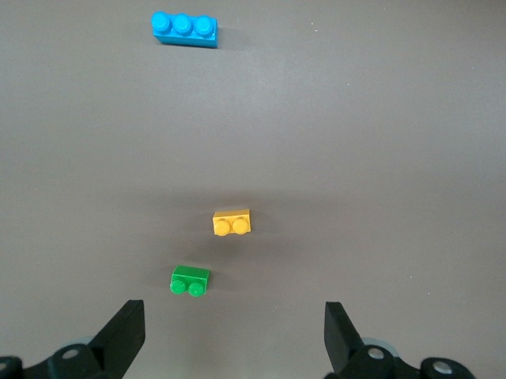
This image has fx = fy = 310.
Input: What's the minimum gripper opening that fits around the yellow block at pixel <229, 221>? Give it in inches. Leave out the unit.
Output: 1.5
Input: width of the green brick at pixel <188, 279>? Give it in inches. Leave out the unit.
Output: 2.4
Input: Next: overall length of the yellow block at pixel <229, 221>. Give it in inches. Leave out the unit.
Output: 2.4
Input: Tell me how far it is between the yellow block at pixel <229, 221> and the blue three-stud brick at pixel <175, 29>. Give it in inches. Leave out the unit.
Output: 12.1
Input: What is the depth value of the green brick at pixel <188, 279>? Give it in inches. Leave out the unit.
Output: 20.9
